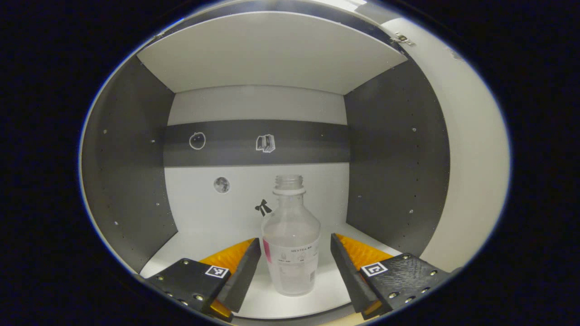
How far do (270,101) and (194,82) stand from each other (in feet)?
0.719

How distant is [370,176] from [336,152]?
11.9 centimetres

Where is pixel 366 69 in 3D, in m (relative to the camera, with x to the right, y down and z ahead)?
(0.175, -0.247, 0.221)

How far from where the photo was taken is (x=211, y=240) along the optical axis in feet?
0.967

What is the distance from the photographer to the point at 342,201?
39.3 centimetres

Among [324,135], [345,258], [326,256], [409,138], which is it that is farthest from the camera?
[324,135]

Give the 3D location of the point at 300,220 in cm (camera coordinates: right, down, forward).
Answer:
(1.0, 5.7, 12.1)

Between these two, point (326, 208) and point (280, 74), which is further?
point (326, 208)

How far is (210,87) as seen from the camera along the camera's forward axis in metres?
0.291

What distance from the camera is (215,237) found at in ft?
1.003

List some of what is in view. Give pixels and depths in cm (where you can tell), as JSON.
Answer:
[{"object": "cabinet", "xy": [127, 158]}, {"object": "bottle", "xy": [291, 240], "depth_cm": 11.1}]

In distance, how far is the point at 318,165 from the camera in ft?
1.204

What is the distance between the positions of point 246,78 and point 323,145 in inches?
11.03

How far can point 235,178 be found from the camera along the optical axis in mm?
318

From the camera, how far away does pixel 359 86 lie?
1.016 feet

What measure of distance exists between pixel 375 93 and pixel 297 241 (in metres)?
0.363

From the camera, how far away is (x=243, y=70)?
0.821ft

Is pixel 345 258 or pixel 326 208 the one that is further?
pixel 326 208
